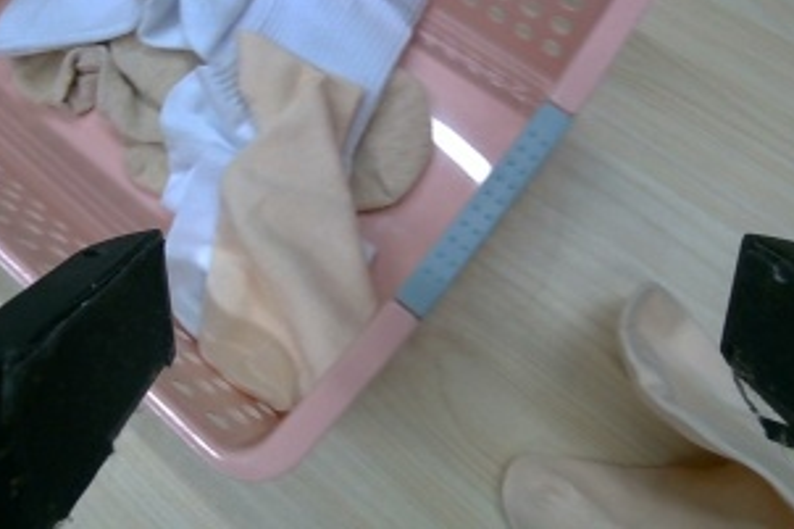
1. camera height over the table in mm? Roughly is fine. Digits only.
247
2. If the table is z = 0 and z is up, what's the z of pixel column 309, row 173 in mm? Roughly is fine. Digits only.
36
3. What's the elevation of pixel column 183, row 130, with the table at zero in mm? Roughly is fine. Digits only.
27
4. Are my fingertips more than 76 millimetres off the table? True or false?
True
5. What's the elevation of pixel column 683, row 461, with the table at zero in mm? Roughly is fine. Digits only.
0
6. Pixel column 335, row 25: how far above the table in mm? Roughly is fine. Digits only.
24
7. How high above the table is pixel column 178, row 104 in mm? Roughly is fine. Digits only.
30
